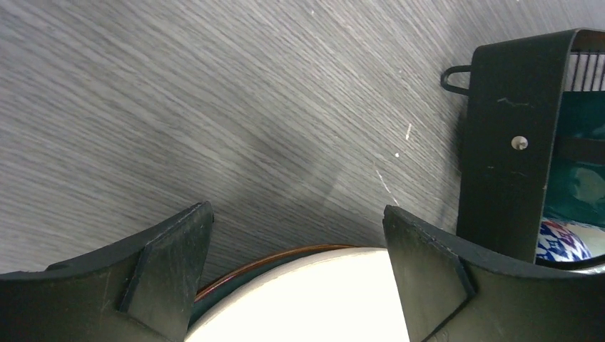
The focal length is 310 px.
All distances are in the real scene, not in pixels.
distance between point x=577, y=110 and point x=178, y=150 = 22.1 cm.
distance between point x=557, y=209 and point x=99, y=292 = 23.6 cm.
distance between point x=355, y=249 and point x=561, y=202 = 12.9 cm.
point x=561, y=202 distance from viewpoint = 18.3 cm.
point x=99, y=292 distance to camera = 6.6 cm.
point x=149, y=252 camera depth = 8.7 cm.
